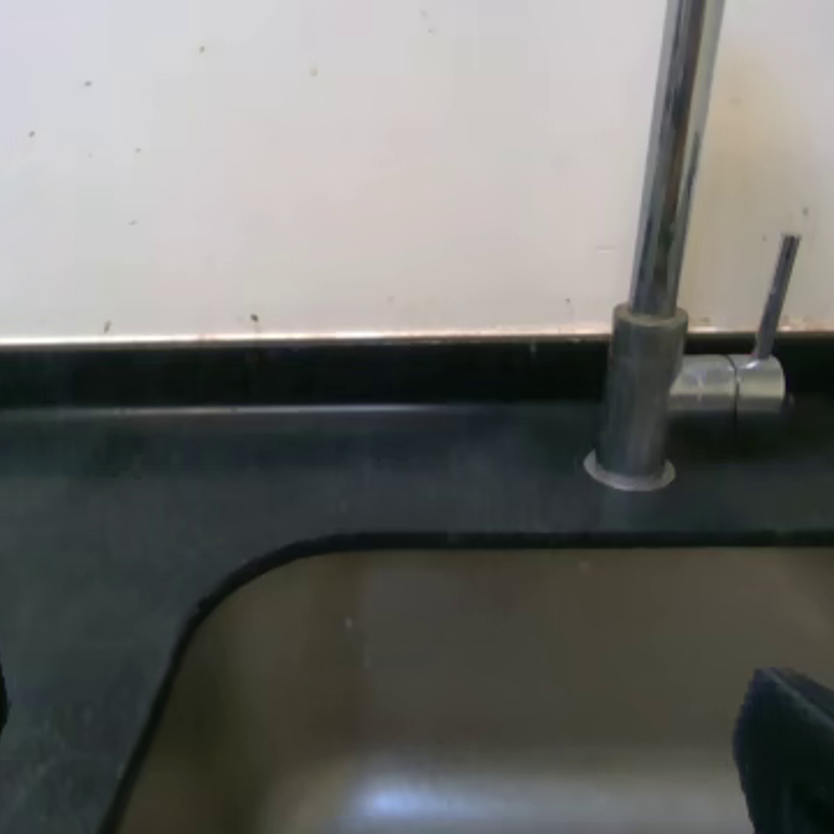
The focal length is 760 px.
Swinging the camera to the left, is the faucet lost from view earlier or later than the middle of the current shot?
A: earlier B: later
A
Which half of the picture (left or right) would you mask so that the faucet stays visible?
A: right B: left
B
